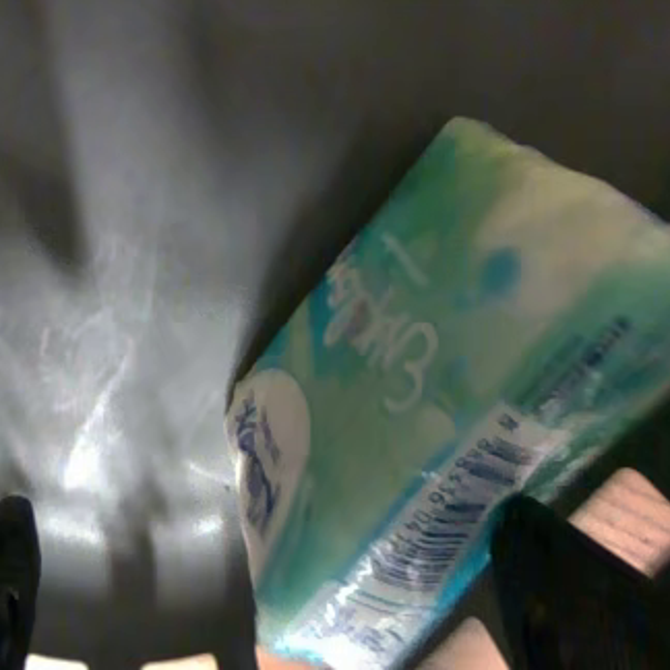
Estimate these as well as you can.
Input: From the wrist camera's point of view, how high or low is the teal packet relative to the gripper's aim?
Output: Up by 0.032 m.
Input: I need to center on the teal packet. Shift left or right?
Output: Right.
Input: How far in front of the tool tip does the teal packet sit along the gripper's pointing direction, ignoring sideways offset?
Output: 0.010 m.
